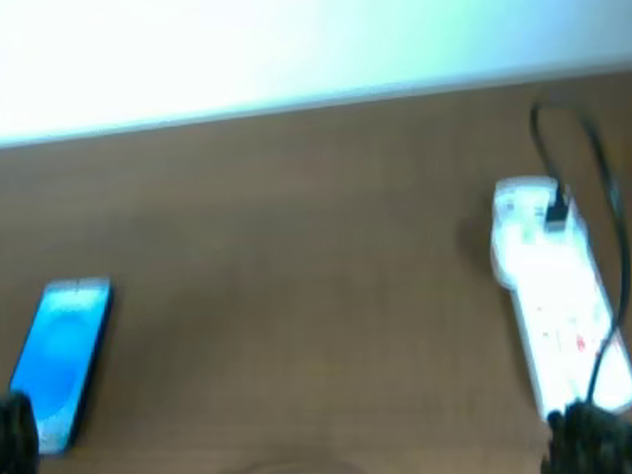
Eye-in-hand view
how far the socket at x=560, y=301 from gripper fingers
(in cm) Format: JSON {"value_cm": 38.8}
